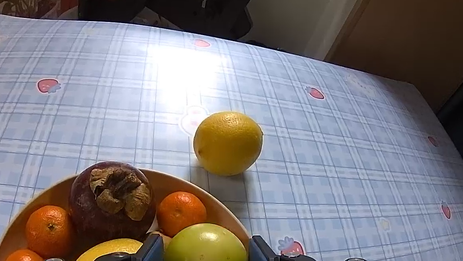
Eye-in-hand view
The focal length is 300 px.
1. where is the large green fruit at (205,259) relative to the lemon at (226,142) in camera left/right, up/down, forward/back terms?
Left by 18 mm / down by 65 mm / back by 99 mm.
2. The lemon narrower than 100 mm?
Yep.
